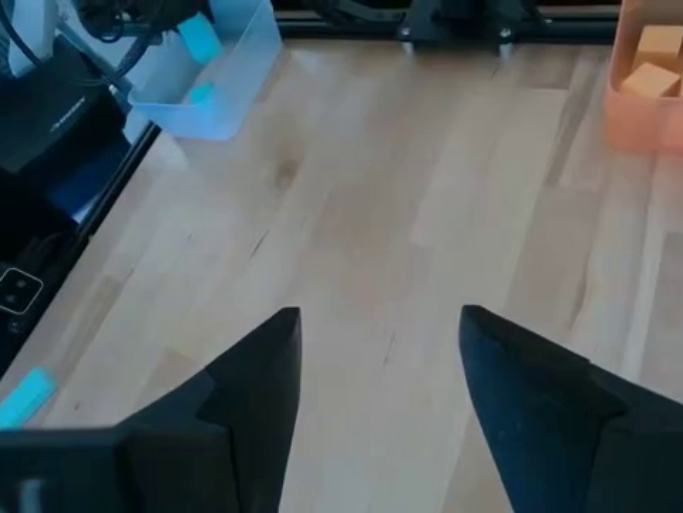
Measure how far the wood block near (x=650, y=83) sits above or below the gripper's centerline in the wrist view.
55 mm up.

